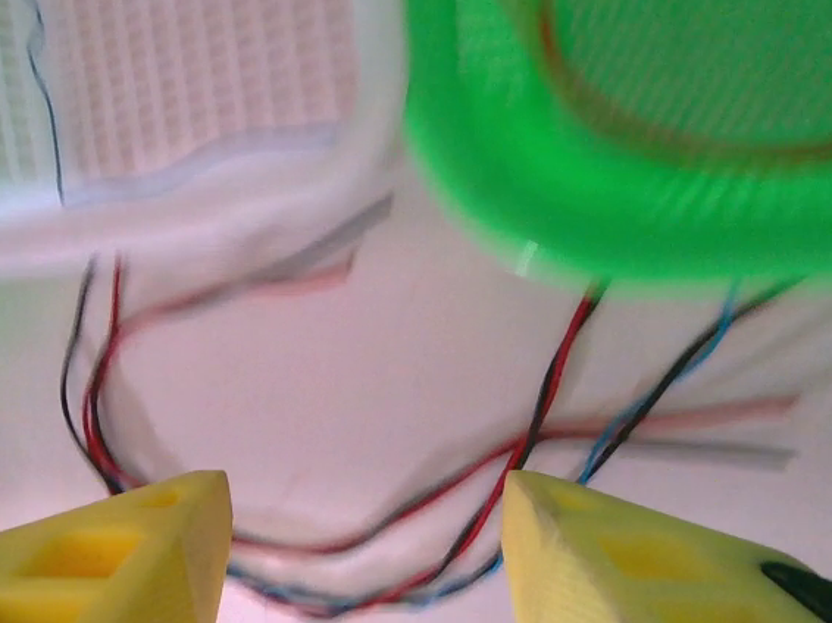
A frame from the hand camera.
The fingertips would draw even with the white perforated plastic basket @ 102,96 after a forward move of 25.1 centimetres.
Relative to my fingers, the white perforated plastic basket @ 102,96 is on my left.
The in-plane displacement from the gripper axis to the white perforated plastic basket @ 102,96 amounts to 14.1 centimetres to the left and 2.9 centimetres up.
